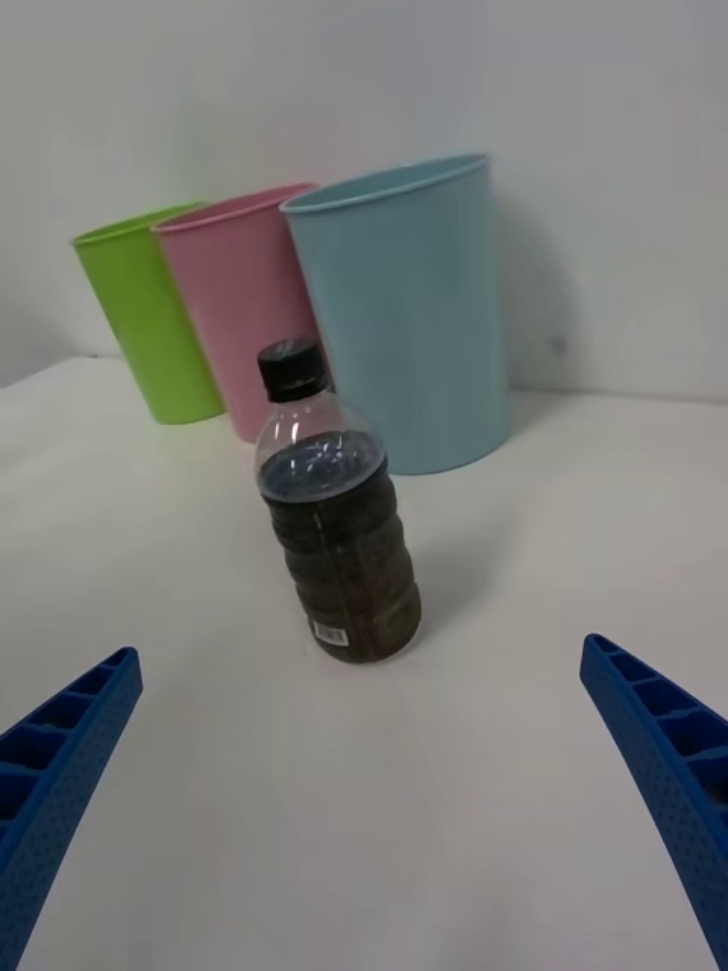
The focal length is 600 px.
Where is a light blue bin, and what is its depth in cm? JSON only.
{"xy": [408, 302], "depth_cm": 43.3}
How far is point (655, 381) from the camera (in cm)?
52.6
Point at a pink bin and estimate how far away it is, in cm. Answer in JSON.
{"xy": [246, 302], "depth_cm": 55.0}
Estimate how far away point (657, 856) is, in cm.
23.4
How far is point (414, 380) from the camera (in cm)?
46.7
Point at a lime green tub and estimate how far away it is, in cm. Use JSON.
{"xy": [150, 311], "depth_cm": 65.6}
